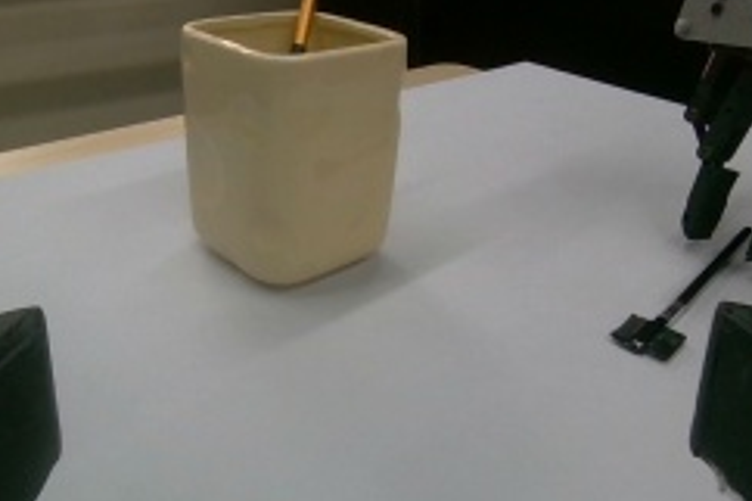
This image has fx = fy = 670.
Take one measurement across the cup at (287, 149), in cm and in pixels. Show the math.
True span ≈ 9.7 cm
Edge pixels: (188, 149), (396, 149)
Span in pixels = 396 − 188 = 208 px
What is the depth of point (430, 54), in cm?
153.5
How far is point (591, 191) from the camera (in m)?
0.427
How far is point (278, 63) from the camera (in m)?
0.258
